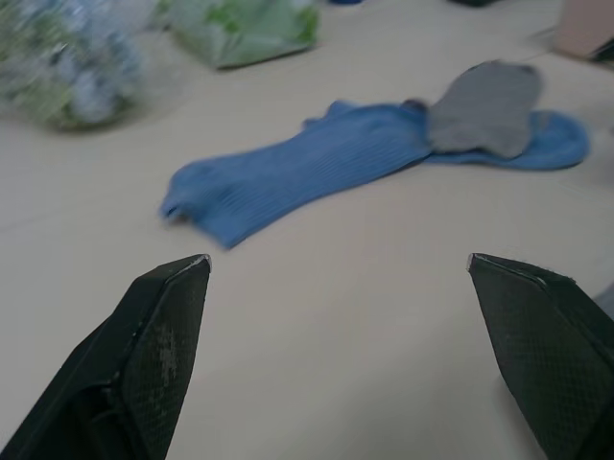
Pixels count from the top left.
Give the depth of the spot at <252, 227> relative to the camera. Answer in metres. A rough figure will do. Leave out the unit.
0.24
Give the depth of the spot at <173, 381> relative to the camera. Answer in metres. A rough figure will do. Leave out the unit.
0.07
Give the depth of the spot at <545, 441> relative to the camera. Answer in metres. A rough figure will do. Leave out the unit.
0.07
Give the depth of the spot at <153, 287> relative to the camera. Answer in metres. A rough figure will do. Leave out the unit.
0.07
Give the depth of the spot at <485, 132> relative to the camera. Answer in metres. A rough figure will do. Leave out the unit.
0.29
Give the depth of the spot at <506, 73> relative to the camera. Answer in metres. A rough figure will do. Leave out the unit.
0.38
